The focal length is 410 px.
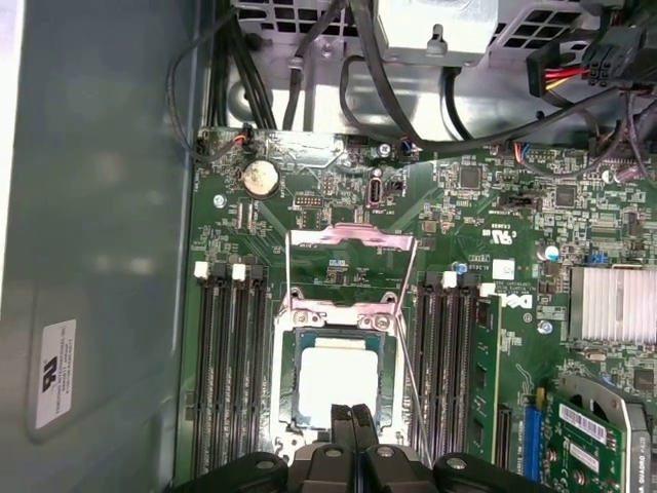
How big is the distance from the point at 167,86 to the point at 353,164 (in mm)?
106

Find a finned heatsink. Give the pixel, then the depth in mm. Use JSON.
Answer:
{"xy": [615, 302], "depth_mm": 230}

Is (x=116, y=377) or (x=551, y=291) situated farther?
(x=551, y=291)

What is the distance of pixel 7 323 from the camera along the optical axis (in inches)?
4.01

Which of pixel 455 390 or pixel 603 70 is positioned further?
pixel 455 390

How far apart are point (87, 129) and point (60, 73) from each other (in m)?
0.021

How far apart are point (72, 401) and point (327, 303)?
0.428 ft

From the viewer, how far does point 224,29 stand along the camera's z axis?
0.244 m

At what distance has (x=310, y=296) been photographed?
236mm

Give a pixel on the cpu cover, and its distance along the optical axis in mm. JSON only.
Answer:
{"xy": [349, 234], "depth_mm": 236}

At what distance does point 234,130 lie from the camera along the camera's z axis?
23.8 cm

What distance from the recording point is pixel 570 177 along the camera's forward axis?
24.1 centimetres

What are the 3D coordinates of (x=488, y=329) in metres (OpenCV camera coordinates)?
(0.085, 0.042, 0.215)

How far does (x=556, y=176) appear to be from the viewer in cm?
23.7

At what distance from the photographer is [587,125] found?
0.242m

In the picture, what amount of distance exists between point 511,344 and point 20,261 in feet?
0.775

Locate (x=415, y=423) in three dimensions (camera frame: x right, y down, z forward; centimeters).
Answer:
(5.0, 10.0, 23.3)

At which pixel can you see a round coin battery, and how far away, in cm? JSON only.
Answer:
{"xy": [262, 178], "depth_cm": 23.2}

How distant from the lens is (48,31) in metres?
0.102

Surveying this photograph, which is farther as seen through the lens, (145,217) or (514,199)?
(514,199)
